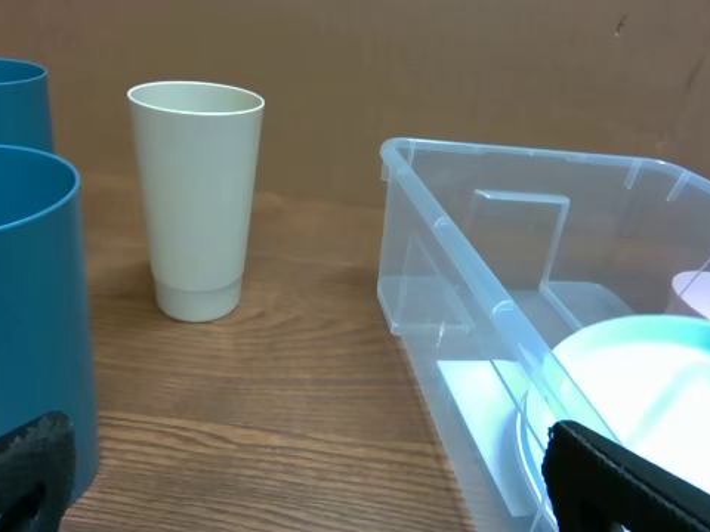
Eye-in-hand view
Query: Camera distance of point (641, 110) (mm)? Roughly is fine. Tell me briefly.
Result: Around 574 mm.
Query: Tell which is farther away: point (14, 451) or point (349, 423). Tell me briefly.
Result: Point (349, 423) is the more distant one.
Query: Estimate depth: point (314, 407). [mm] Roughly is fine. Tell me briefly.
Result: 317 mm.
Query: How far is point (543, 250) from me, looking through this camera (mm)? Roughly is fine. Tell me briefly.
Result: I'd estimate 465 mm.
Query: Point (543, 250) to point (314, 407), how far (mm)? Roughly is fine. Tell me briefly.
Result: Roughly 273 mm.
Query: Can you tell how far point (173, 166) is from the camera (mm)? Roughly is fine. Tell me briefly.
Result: It's 292 mm away.
